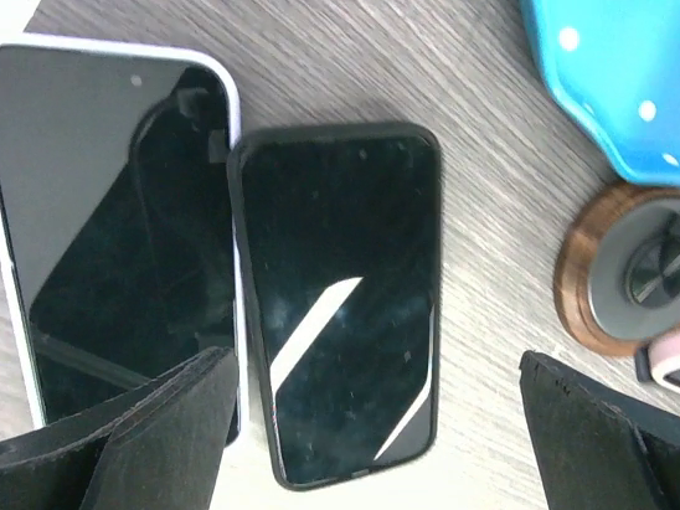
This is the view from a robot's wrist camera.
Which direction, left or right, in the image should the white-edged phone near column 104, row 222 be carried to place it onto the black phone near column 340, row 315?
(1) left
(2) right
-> 2
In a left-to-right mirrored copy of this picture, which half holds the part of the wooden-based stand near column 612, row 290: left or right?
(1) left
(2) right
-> 1
